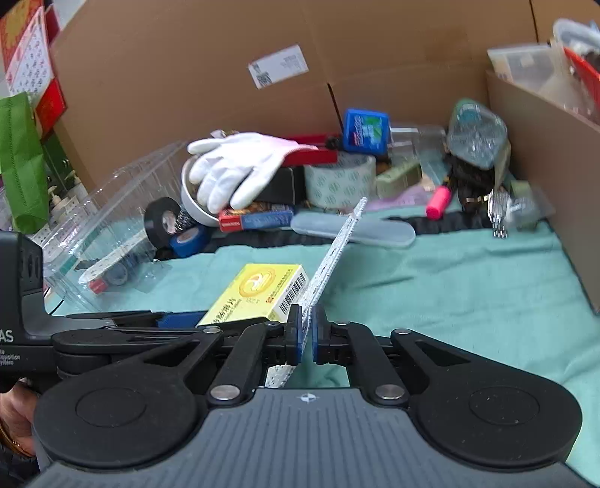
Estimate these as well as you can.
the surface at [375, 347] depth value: 8.0 centimeters
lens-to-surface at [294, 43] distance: 30.4 centimeters
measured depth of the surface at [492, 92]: 26.7 centimeters
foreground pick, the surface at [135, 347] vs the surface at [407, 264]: the surface at [135, 347]
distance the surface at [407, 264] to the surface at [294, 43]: 31.6 centimeters
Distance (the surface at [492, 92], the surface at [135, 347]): 43.5 centimeters
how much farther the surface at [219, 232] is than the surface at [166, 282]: 5.4 centimeters
